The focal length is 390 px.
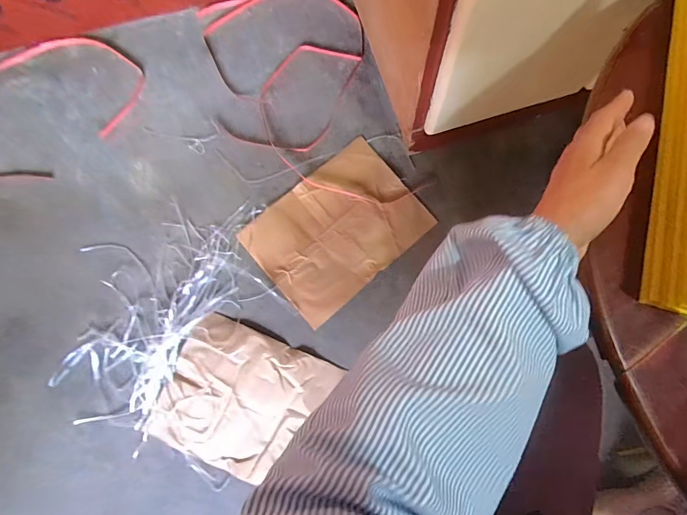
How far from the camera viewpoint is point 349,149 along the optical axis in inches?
35.44

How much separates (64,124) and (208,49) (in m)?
0.364

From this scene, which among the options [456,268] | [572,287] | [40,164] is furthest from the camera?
[40,164]

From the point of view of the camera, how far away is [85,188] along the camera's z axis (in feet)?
3.069

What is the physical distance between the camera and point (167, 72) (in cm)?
95.1

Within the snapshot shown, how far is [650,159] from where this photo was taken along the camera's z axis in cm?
34.9

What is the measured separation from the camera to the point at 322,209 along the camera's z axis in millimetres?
873

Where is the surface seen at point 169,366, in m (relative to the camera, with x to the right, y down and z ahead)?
(-0.351, 0.222, 0.829)

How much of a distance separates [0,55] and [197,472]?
1068mm

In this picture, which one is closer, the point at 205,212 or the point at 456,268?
the point at 456,268

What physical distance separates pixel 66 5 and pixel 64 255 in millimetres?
578

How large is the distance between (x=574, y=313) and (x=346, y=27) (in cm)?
92.8

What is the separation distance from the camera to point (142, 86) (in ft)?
3.139

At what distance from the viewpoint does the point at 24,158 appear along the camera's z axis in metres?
0.931

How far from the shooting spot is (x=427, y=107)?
70.3cm

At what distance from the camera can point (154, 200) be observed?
0.894 meters

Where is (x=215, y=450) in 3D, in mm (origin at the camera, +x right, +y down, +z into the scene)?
(-253, 387, 807)

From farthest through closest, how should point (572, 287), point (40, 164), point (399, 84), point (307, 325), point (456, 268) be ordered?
point (40, 164) → point (307, 325) → point (399, 84) → point (456, 268) → point (572, 287)

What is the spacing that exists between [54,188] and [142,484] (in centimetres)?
66.3

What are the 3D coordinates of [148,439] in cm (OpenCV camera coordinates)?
(-38.5, 36.2, 81.4)

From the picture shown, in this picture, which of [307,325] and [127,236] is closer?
[307,325]

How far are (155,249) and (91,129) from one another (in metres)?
0.325

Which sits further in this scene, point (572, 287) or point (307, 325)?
point (307, 325)
